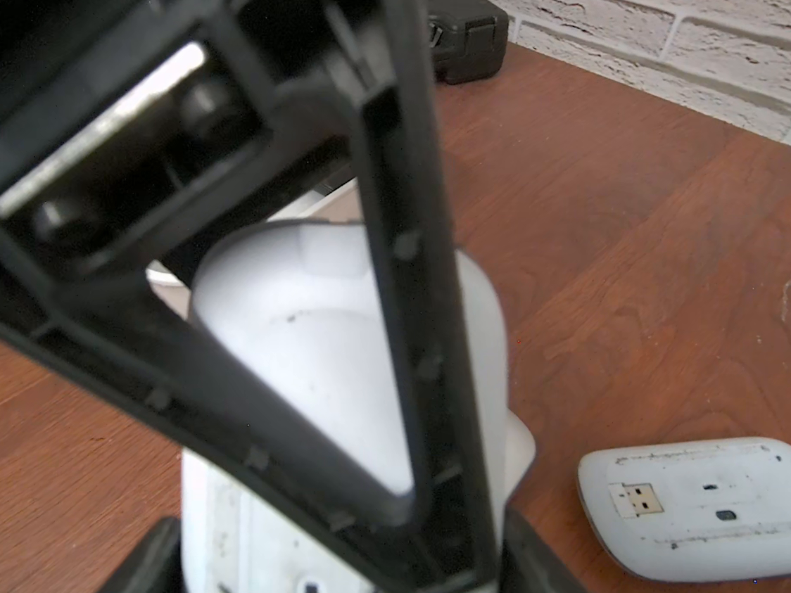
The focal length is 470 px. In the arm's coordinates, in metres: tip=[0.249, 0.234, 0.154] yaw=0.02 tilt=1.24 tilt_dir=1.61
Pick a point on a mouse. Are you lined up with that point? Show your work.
Mouse: at (309, 368)
Spot straight below the gripper: (343, 543)
Gap right in the picture ~ -0.003 m
Gap up in the picture ~ 0.007 m
Picture right, in the arm's axes = (cos(yaw), sin(yaw)) = (cos(0.02), sin(0.02)) = (1.000, 0.020)
Picture up, in the arm's axes = (-sin(yaw), cos(yaw)) = (-0.020, 1.000)
Move = gap right * picture right + gap up * picture up = -0.003 * (1.000, 0.020) + 0.007 * (-0.020, 1.000) = (-0.003, 0.007) m
Goal = tip + move = (0.249, 0.234) + (-0.003, 0.007) = (0.246, 0.241) m
Length of the move = sqrt((-0.003)**2 + 0.007**2) = 0.008 m
Lined up (within 0.02 m)? 0.008 < 0.02, so yes
